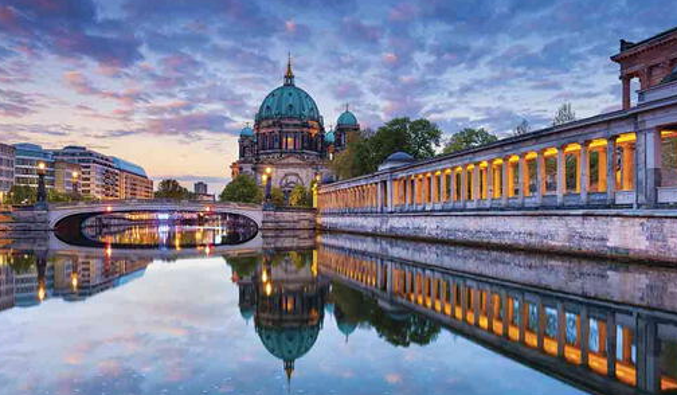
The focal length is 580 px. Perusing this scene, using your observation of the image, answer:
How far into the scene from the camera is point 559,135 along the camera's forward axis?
34.5m

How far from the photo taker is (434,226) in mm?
49416

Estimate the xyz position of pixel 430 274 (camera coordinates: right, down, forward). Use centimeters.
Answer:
(376, 315, 2351)

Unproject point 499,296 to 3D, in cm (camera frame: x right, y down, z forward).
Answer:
(473, 291, 1687)

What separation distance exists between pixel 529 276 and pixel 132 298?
14012mm

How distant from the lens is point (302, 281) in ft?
75.0

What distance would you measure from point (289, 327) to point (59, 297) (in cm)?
943

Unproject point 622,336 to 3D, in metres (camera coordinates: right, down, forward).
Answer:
(5.64, 2.76, 11.21)

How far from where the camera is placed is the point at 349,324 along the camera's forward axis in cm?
1393

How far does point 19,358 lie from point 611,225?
24887mm

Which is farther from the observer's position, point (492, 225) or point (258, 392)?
point (492, 225)

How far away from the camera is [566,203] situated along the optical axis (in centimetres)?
3316

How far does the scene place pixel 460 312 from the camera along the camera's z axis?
48.6 ft

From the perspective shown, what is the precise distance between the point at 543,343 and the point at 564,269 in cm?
1378

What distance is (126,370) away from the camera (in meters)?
9.74

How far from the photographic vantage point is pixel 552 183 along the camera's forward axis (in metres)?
70.6

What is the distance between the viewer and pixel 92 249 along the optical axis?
156 feet

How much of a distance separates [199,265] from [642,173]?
22557mm

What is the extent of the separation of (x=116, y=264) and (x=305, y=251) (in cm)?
1325

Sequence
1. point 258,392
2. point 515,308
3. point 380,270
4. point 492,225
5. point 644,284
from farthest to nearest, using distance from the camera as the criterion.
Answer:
1. point 492,225
2. point 380,270
3. point 644,284
4. point 515,308
5. point 258,392

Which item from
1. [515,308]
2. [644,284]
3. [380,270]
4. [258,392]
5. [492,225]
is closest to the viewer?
[258,392]

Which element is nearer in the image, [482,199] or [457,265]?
[457,265]

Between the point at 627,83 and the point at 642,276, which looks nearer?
the point at 642,276
